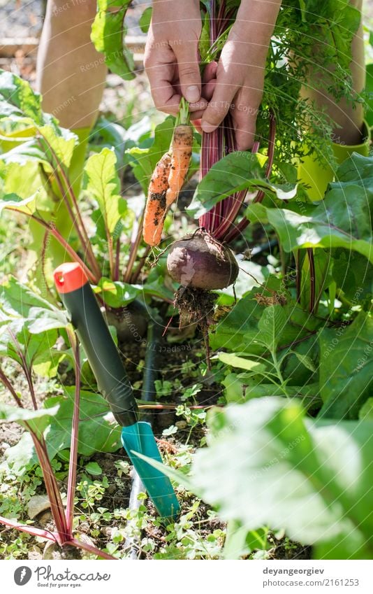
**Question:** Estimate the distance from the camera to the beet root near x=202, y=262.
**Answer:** 972 millimetres

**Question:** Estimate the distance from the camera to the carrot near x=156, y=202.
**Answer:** 1073 millimetres

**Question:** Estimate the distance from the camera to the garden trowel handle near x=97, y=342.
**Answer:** 877 millimetres

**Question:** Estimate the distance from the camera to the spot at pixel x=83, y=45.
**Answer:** 1198 millimetres

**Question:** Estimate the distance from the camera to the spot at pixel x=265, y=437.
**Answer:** 696 millimetres

